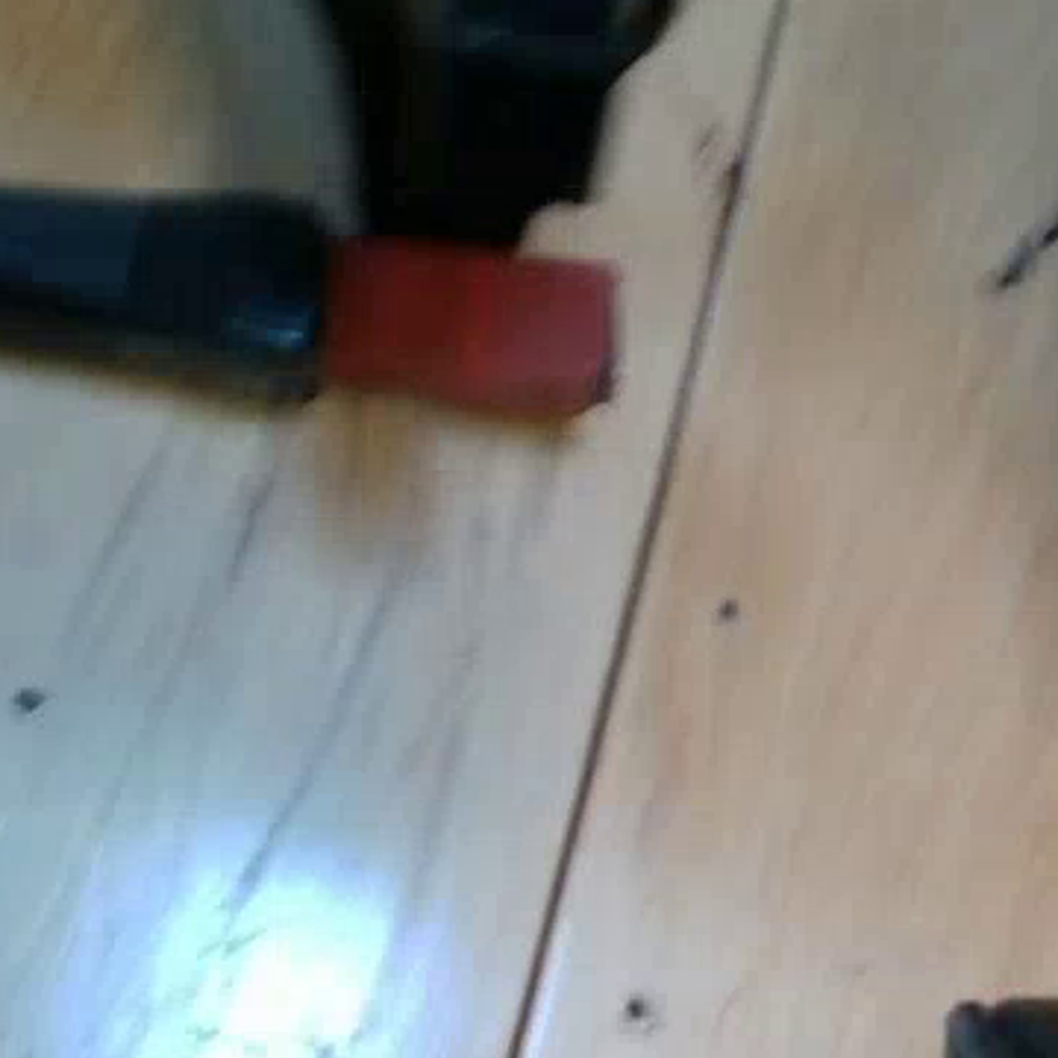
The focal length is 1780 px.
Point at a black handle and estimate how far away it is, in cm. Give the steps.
Pixel: (195, 286)
Opposite edges: (77, 355), (92, 197)
Apparent size = sqrt((92 - 77)^2 + (355 - 197)^2) = 159 px
Real size: about 2.4 cm
Distance = focal length * real size / apparent size = 1780 * 2.4 / 159 = 26.9 cm
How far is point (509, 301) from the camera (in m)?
0.281
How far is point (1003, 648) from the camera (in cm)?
30.5
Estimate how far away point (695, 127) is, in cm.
32.1
